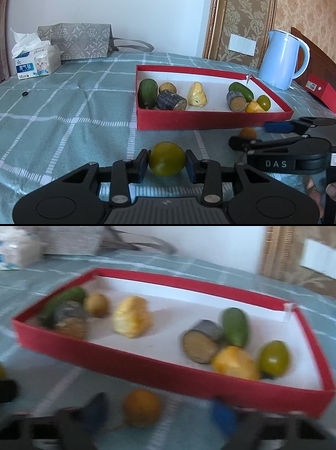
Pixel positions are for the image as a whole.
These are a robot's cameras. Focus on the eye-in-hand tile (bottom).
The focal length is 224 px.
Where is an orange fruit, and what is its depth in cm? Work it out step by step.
Location: (141, 408)
Endpoints: (122, 408), (162, 408)
Size in pixels = 162 - 122 = 40 px
Physical size ≈ 2.8 cm
Depth = focal length * physical size / size in pixels = 224 * 2.8 / 40 = 15.7 cm
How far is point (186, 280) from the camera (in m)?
0.32
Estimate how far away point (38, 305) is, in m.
0.23
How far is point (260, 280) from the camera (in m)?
0.51
